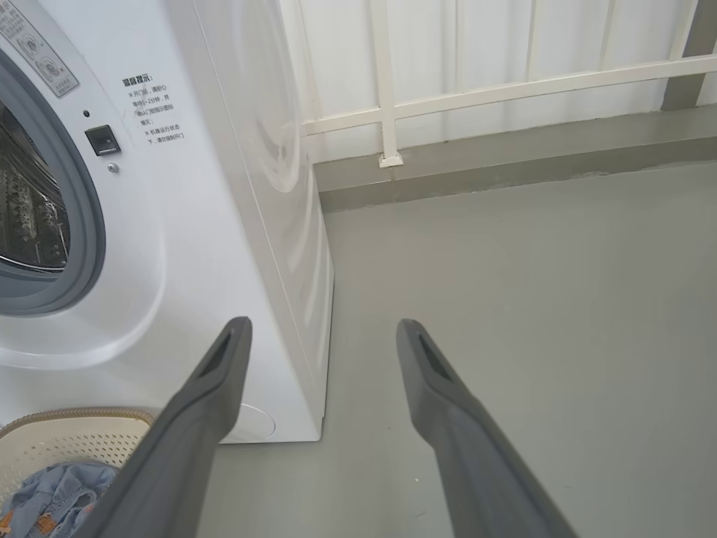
Tell me how far into the scene the washing machine at (193, 238) sits, measured from the camera. A rough figure will do.
=> ~0.30 meters.
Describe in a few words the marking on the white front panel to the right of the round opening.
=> Small lines of dark Chinese text
I'm wondering how far the basket at (73, 441) is from the washing machine at (193, 238). A rough figure will do.
=> ~0.43 meters.
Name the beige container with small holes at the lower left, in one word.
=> Basket
Which is the more distant of the surface at (102, 140) and the basket at (73, 441)?
=> The basket at (73, 441).
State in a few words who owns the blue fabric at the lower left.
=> Can't tell from the photo
